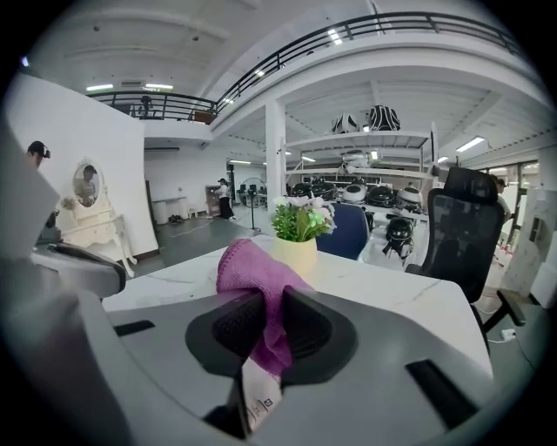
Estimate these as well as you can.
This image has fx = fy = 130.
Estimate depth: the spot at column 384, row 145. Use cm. Around 136.4 cm.
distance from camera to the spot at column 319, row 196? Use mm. Around 1628 mm.
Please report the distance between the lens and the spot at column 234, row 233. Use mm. Around 2850 mm.
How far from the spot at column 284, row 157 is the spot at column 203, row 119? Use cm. Around 328.8 cm.
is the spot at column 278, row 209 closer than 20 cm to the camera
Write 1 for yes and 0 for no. 0
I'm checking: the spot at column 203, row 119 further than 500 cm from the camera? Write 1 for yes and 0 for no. 0
